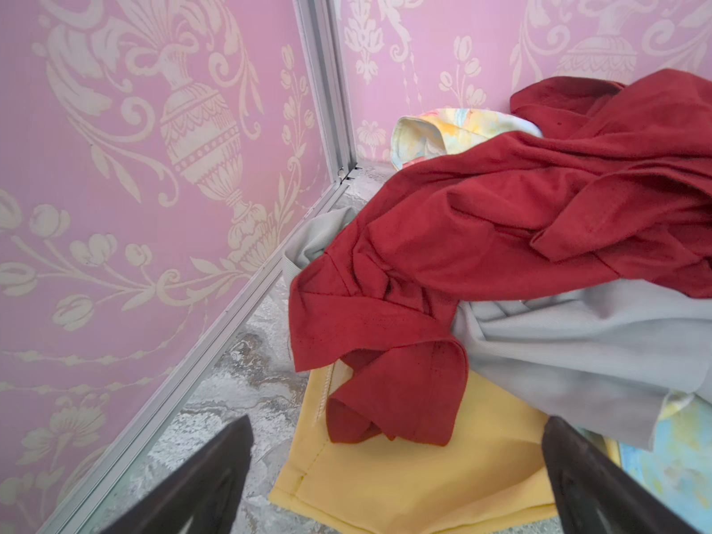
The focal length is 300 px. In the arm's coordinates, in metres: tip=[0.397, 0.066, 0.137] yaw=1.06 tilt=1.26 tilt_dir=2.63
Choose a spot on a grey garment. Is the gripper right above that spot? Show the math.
Grey garment: at (594, 351)
Spot straight below the gripper: (398, 505)
Offset right in the image ≈ 0.123 m
Offset up in the image ≈ 0.063 m
Image right, in the arm's axes = (cos(yaw), sin(yaw)) = (cos(1.06), sin(1.06)) = (0.489, 0.872)
Image up, in the arm's axes = (-sin(yaw), cos(yaw)) = (-0.872, 0.489)
Move = offset right × image right + offset up × image up = 0.123 × (0.489, 0.872) + 0.063 × (-0.872, 0.489) = (0.005, 0.138) m
Goal = tip + move = (0.397, 0.066) + (0.005, 0.138) = (0.402, 0.204) m
Length of the move = √(0.005² + 0.138²) = 0.138 m
Lined up (within 0.02 m)? 0.138 ≥ 0.02, so no
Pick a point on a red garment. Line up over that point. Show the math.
Red garment: at (671, 182)
Spot straight below the gripper: (398, 505)
Offset right in the image ≈ 0.160 m
Offset up in the image ≈ 0.118 m
Image right, in the arm's axes = (cos(yaw), sin(yaw)) = (cos(1.06), sin(1.06)) = (0.489, 0.872)
Image up, in the arm's axes = (-sin(yaw), cos(yaw)) = (-0.872, 0.489)
Move = offset right × image right + offset up × image up = 0.160 × (0.489, 0.872) + 0.118 × (-0.872, 0.489) = (-0.025, 0.197) m
Goal = tip + move = (0.397, 0.066) + (-0.025, 0.197) = (0.372, 0.263) m
Length of the move = √((-0.025)² + 0.197²) = 0.199 m
Lined up already (within 0.02 m)? 0.199 ≥ 0.02, so no
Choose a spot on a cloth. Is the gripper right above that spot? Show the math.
Cloth: at (446, 130)
Spot straight below the gripper: (398, 505)
Offset right in the image ≈ 0.050 m
Offset up in the image ≈ 0.248 m
Image right, in the arm's axes = (cos(yaw), sin(yaw)) = (cos(1.06), sin(1.06)) = (0.489, 0.872)
Image up, in the arm's axes = (-sin(yaw), cos(yaw)) = (-0.872, 0.489)
Move = offset right × image right + offset up × image up = 0.050 × (0.489, 0.872) + 0.248 × (-0.872, 0.489) = (-0.192, 0.165) m
Goal = tip + move = (0.397, 0.066) + (-0.192, 0.165) = (0.205, 0.231) m
Length of the move = √((-0.192)² + 0.165²) = 0.253 m
Lined up (within 0.02 m)? 0.253 ≥ 0.02, so no
